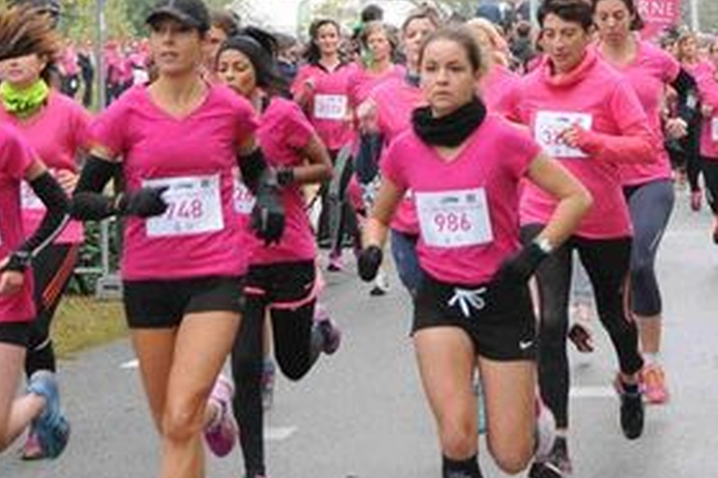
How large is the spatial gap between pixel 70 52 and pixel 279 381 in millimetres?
4075

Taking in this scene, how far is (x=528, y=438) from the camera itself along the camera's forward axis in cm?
730

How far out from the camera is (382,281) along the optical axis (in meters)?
17.9

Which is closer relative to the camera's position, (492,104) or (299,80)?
(492,104)

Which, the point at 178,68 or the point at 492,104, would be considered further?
the point at 492,104

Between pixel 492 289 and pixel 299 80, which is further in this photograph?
pixel 299 80

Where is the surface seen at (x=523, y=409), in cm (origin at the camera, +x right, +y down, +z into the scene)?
(51, 53, 725)

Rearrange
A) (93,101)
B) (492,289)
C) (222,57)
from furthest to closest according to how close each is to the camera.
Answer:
1. (93,101)
2. (222,57)
3. (492,289)

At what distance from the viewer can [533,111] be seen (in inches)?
378

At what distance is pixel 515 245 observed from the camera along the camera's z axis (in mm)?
7358

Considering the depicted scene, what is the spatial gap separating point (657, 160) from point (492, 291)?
2949mm

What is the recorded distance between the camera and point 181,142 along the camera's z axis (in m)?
7.31

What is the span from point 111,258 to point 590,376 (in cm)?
591

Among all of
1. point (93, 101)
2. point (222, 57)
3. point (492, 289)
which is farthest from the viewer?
point (93, 101)

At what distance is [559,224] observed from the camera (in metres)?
7.34

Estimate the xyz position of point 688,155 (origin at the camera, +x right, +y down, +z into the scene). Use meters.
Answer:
(3.38, -0.86, 24.12)

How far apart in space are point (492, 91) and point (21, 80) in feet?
7.28

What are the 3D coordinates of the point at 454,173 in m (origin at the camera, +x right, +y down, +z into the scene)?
(0.29, -0.20, 7.28)

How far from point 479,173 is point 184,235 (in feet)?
3.07

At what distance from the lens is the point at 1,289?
23.8ft

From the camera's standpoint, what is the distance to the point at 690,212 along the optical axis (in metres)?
25.7

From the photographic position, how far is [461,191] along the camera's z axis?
725 centimetres

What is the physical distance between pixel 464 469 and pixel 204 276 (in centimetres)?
100
